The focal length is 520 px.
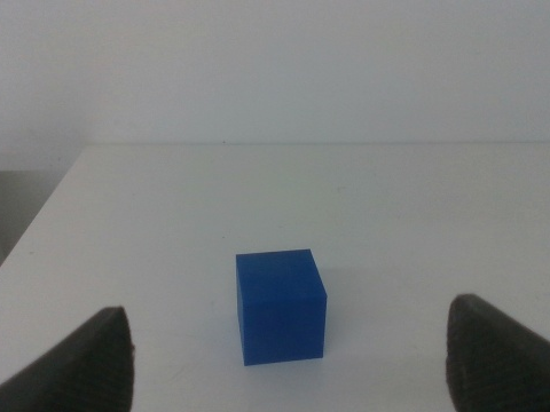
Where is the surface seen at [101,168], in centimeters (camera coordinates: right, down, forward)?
(-19.8, -4.2, 59.3)

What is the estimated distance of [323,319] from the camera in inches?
12.50

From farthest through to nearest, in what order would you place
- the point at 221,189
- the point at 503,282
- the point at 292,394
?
the point at 221,189 > the point at 503,282 > the point at 292,394

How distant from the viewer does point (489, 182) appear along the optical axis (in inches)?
21.91

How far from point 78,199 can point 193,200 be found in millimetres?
116

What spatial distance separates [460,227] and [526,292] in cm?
9.7

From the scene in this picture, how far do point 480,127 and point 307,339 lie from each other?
16.81 inches

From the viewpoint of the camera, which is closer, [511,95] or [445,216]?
[445,216]

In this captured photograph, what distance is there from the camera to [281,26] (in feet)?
1.88

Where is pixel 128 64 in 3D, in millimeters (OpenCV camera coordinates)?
(-165, -160, 590)

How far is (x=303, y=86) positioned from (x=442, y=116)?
0.571 feet

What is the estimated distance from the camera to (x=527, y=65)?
0.60 meters

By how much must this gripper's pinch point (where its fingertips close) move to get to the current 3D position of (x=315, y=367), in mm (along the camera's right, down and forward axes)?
(21, 72, 210)

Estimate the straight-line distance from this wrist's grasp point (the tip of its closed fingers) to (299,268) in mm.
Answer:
214

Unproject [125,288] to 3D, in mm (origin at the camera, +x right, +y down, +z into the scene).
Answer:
(-115, 64, 400)

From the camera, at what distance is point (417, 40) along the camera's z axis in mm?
582

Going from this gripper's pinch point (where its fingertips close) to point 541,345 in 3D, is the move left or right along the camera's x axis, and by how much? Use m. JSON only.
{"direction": "right", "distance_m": 0.042}

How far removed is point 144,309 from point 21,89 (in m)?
0.36

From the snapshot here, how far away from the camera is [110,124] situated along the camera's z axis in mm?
625

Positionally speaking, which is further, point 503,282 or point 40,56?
point 40,56

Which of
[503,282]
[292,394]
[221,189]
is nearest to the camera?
[292,394]

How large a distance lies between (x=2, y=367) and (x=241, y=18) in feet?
1.35

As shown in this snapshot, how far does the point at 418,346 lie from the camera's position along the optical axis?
34.4 centimetres

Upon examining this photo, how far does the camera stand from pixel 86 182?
0.56 metres

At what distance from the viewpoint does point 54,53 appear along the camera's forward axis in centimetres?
58.3

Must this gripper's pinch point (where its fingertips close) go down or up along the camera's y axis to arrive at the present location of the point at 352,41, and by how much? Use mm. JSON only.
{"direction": "up", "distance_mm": 215}

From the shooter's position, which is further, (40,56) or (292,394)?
(40,56)
